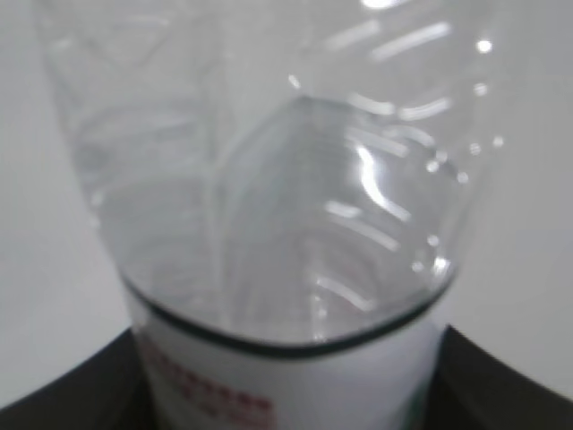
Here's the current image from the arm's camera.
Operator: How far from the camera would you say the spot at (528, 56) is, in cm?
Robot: 36.5
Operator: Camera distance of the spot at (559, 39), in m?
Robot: 0.358
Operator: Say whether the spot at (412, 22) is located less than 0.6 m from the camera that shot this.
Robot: yes
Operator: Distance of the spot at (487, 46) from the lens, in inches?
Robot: 14.3
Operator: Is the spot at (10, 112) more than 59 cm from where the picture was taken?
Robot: no
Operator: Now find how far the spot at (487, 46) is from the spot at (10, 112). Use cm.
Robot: 35.2
